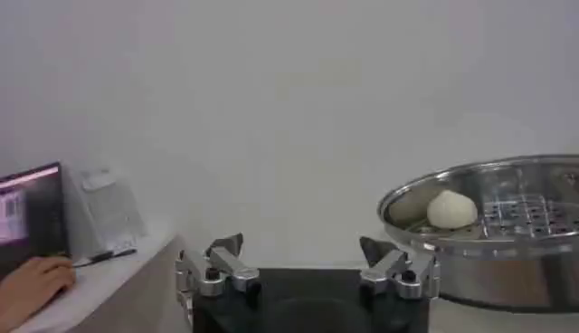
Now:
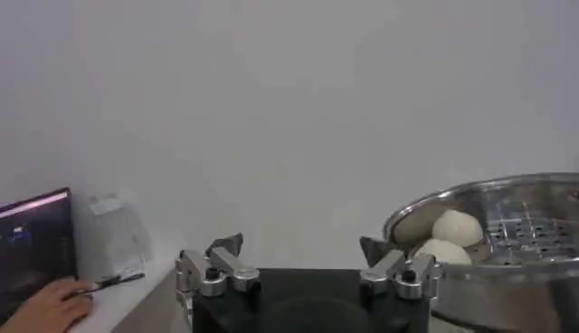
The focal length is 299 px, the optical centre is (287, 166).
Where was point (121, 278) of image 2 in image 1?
[114, 253]
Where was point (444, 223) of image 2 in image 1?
[439, 204]
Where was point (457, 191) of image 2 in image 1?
[455, 172]
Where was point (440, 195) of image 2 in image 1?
[436, 176]
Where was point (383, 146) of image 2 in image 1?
[380, 126]
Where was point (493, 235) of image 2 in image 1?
[487, 216]
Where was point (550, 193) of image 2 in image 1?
[547, 175]
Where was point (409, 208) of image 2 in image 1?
[405, 188]
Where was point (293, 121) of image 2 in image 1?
[290, 99]
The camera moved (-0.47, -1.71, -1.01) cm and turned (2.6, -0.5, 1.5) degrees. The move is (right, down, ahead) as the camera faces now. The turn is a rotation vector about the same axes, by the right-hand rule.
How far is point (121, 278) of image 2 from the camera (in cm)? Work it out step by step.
Same point in image 1: (114, 253)
Lens distortion: small
Without the rotation = (114, 253) rotated by (-2.6, 0.5, -1.5) degrees = (117, 272)
Shift in y = 272 - 278 = -6 px, too small to triangulate
Depth ≈ 68.6 cm
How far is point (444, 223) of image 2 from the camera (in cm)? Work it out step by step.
Same point in image 1: (439, 204)
Lens distortion: small
Without the rotation = (439, 204) rotated by (-2.6, 0.5, -1.5) degrees = (444, 214)
Shift in y = 214 - 223 = -9 px, too small to triangulate
Depth ≈ 48.5 cm
